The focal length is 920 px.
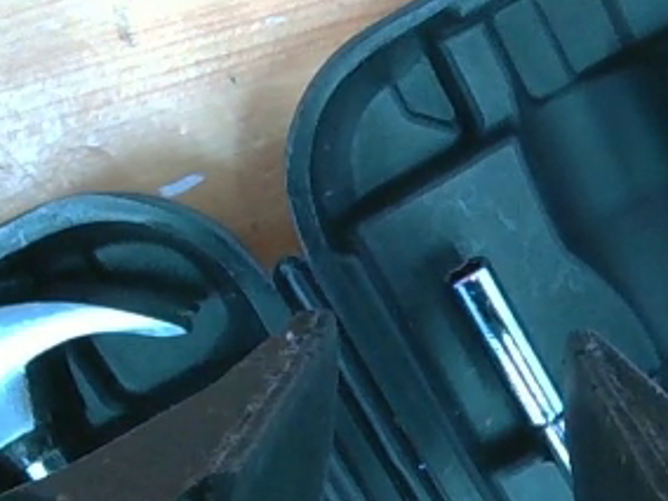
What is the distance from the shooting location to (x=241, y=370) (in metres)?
0.121

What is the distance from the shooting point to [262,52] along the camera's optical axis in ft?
0.603

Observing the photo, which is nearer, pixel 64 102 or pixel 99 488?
pixel 99 488

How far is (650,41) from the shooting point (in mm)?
170

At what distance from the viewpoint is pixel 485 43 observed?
171mm

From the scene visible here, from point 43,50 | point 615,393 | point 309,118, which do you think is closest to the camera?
point 615,393

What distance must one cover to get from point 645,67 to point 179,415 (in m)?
0.116

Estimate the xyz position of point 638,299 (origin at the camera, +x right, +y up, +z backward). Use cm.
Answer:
(6.2, -1.0, -18.3)

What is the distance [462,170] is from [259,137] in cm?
4.2

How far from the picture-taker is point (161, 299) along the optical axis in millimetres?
166

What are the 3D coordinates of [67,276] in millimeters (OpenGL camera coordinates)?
(-46, -4, -166)

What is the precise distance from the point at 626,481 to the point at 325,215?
0.088 m

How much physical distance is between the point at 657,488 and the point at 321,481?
0.066 meters

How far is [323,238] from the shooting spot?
0.534 ft

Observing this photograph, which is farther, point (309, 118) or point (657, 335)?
point (657, 335)

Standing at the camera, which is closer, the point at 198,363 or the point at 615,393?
the point at 615,393

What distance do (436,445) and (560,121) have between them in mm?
67

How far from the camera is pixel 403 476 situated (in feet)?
0.556

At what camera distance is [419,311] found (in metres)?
0.170

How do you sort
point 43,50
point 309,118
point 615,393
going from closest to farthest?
point 615,393 → point 309,118 → point 43,50

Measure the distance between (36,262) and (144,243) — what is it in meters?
0.019

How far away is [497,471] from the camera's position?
17.4 cm

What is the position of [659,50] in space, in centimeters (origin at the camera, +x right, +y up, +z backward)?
(6.2, 3.8, -16.8)
